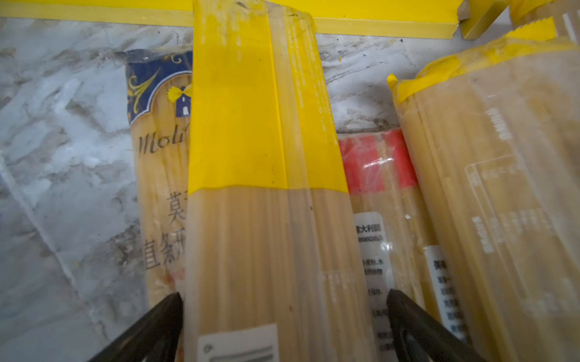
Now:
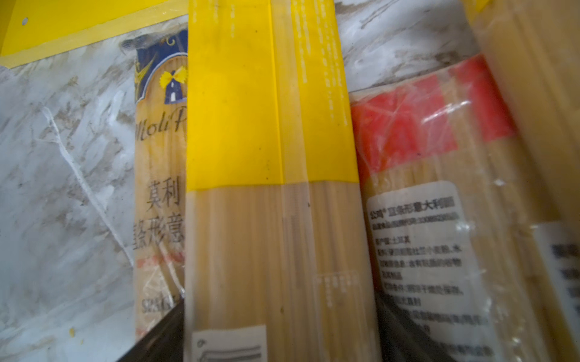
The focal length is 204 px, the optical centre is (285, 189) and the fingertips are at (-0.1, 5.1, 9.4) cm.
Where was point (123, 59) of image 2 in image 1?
[84, 47]
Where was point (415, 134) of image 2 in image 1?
[358, 175]
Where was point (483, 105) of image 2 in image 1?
[400, 163]
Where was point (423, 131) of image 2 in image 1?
[363, 174]
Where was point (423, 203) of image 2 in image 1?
[361, 227]
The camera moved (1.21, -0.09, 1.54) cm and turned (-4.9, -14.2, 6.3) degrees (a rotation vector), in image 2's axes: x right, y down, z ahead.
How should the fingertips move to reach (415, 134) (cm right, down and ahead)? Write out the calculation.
In image 1: (358, 175)
Lens distortion: small
Corrected for the turn = (358, 175) rotated by (4.9, 14.2, -6.3) degrees = (420, 142)
Parallax in y = 142 - 134 = 8 px, too small to triangulate
Depth by eye ≈ 8.6 cm
Right of the camera = (x - centre x) · depth / focal length = (415 - 285) · 8.6 / 204 = 5.5 cm
Down from the camera = (y - centre y) · depth / focal length = (134 - 189) · 8.6 / 204 = -2.3 cm
From the fingertips = (right, down, depth) - fingertips = (5.5, -2.3, 8.6) - (-0.1, 5.1, 9.4) = (5.6, -7.4, -0.8) cm
Would the fingertips close on that exact spot? no
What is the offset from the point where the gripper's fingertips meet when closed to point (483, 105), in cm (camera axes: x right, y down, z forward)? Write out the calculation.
In image 1: (400, 163)
Lens distortion: small, but non-square pixels can throw off triangulation
Depth by eye ≈ 7.5 cm
Right of the camera ≈ 7.4 cm
Down from the camera ≈ -2.9 cm
From the fingertips = (right, down, depth) - fingertips = (7.4, -2.9, 7.5) - (-0.1, 5.1, 9.4) = (7.5, -8.0, -1.9) cm
Would the fingertips close on that exact spot? no
